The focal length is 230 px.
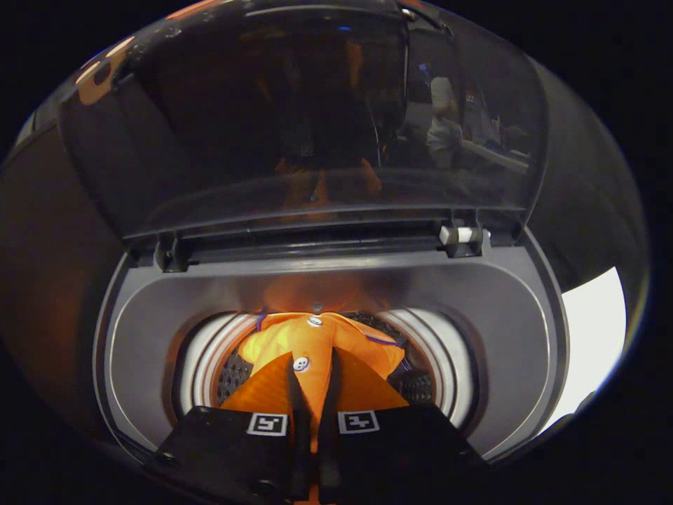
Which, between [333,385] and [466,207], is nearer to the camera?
[333,385]

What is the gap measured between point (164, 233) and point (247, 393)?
151 mm

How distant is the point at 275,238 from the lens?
164mm

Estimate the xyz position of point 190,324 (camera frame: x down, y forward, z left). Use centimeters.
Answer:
(8.9, 19.3, 15.5)

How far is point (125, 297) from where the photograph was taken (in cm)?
12.8

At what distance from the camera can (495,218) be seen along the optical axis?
0.148 m

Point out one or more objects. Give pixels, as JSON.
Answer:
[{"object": "grey washing machine", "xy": [491, 315]}, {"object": "lid", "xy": [308, 119]}, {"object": "orange shirt", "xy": [308, 344]}, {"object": "round drum", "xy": [449, 365]}]

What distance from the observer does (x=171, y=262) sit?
0.503ft

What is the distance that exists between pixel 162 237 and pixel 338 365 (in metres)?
0.173

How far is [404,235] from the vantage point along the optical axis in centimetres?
16.4

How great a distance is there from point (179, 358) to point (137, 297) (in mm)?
94

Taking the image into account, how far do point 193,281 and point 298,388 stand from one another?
0.416ft

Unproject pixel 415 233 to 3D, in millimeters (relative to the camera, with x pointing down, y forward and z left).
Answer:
(-17, 162, -60)

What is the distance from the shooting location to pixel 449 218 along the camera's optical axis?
0.149 metres

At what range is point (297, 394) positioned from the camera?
8.7cm

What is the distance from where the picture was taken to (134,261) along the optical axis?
0.511ft

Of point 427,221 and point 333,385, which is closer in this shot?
point 333,385
